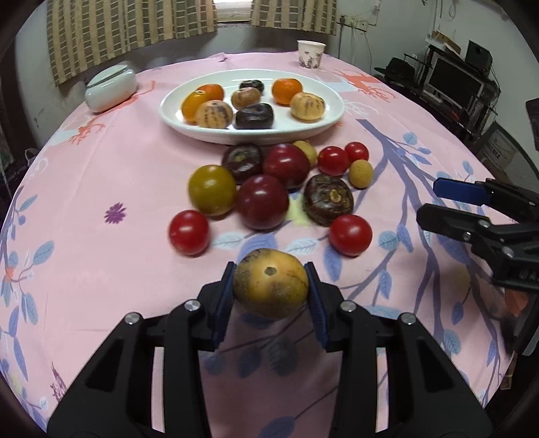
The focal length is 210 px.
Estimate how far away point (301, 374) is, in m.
0.094
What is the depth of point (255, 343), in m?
0.106
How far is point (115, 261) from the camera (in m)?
0.129
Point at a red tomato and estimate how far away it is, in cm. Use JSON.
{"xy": [350, 235], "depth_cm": 13.2}
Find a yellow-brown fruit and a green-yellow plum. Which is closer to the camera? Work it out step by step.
Yellow-brown fruit: at (270, 283), depth ~ 9.3 cm
Green-yellow plum: at (211, 189), depth ~ 14.2 cm
Comparison: 9.3 < 14.2
Closer to the camera: yellow-brown fruit
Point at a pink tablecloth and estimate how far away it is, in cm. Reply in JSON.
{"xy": [101, 162], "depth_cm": 19.9}
